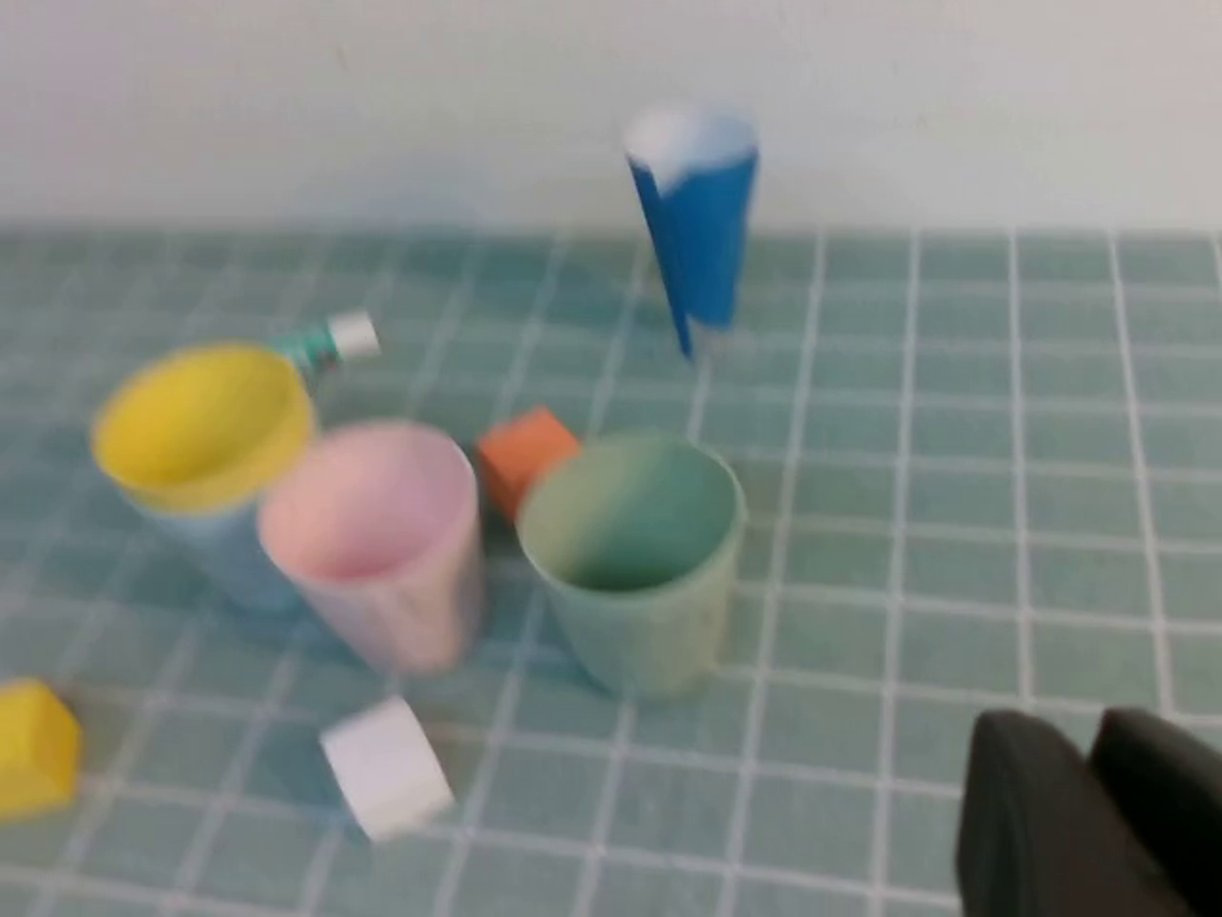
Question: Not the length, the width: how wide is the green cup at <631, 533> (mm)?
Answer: Around 72 millimeters across.

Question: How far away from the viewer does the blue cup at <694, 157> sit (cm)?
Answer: I'd say 47.7 centimeters.

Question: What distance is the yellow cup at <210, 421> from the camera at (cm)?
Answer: Its depth is about 48.4 centimeters.

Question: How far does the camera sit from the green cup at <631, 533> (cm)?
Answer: Maybe 43.8 centimeters.

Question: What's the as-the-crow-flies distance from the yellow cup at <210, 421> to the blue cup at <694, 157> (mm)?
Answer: Just about 229 millimeters.

